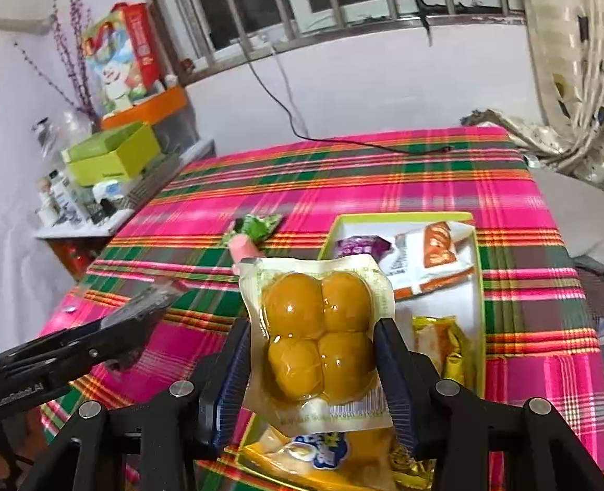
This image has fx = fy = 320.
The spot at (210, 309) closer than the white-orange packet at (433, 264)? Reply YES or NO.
NO.
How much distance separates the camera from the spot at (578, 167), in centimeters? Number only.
57.3
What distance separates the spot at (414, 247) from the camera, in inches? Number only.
10.1
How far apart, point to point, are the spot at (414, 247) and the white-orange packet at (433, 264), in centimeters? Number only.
2.3
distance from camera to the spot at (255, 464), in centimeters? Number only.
17.7
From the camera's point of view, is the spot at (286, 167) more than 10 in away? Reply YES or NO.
YES.
